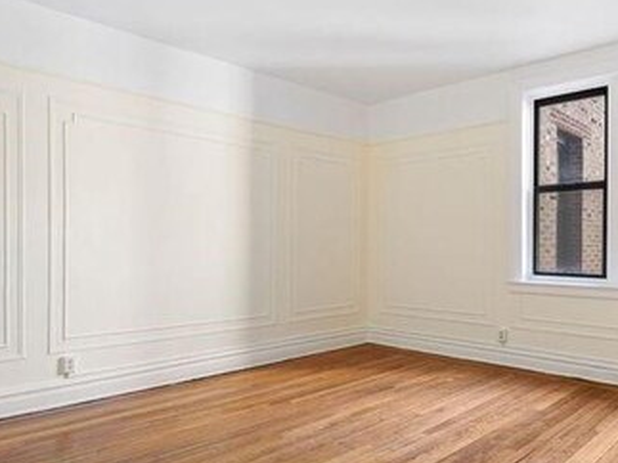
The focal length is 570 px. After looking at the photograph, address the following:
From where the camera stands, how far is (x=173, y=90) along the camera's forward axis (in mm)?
4353

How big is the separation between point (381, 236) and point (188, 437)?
333 centimetres

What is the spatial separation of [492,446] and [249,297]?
8.21 ft

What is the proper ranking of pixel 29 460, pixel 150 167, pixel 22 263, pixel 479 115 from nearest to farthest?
pixel 29 460, pixel 22 263, pixel 150 167, pixel 479 115

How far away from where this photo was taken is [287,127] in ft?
17.1

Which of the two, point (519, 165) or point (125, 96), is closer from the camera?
point (125, 96)

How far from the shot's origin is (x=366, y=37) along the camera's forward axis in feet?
13.5

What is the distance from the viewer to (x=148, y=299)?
4.19 meters

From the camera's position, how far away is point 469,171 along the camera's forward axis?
5185mm

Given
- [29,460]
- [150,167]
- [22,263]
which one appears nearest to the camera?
[29,460]

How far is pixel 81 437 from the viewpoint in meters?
3.10

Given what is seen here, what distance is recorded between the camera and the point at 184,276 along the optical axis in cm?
442

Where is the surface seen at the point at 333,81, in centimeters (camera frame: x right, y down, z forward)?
(23, -137, 520)

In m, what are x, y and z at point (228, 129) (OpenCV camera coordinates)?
(-0.67, -0.85, 4.74)

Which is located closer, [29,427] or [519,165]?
[29,427]

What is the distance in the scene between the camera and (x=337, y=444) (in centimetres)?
296

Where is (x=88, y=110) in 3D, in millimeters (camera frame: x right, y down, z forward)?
(-1487, -818, 3868)

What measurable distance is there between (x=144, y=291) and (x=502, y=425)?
8.52 feet

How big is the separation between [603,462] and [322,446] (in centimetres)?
139

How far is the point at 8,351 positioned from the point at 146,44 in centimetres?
231

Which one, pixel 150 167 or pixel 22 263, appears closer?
pixel 22 263

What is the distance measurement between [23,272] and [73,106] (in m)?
1.14

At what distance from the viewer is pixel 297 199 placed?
17.4 ft
